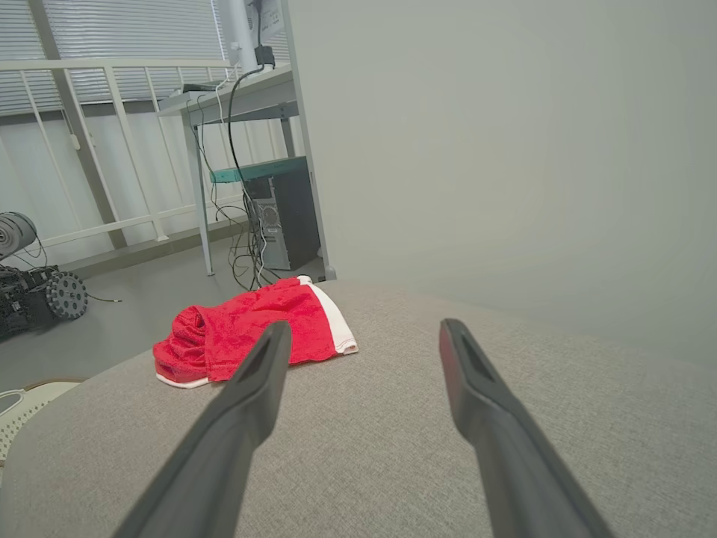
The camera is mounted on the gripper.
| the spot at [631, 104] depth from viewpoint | 50.6 cm. |
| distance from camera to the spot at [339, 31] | 80.0 cm. |
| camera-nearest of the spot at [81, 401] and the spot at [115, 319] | The spot at [81, 401]. |
